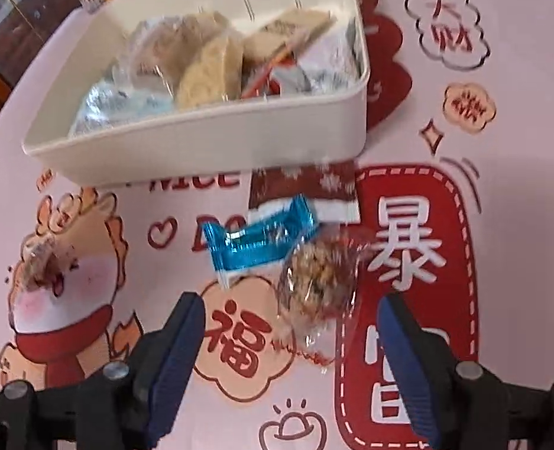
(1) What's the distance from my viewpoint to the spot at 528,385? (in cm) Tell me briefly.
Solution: Maybe 17.8 centimeters.
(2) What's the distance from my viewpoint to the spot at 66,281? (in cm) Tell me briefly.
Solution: Maybe 30.6 centimeters.
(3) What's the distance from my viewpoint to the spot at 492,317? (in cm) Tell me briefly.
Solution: Maybe 20.3 centimeters.
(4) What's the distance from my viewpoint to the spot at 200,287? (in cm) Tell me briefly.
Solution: Maybe 26.9 centimeters.
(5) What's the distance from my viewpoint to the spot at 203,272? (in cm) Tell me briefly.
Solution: Maybe 27.3 centimeters.
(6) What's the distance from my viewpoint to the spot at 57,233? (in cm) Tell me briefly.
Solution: Maybe 33.6 centimeters.
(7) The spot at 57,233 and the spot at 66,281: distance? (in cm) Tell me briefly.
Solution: Close to 6.2 centimeters.
